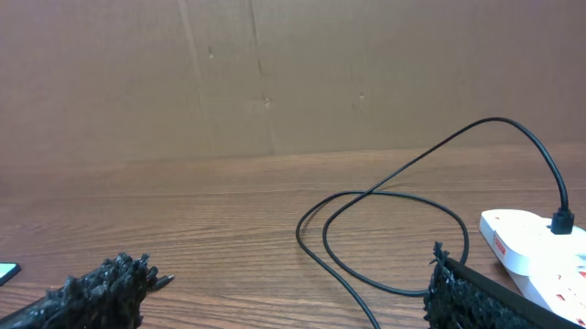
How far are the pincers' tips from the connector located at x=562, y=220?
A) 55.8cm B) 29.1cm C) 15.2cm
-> B)
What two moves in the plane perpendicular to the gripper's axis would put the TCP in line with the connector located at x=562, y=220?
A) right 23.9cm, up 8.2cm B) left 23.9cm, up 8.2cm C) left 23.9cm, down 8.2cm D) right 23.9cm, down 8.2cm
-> D)
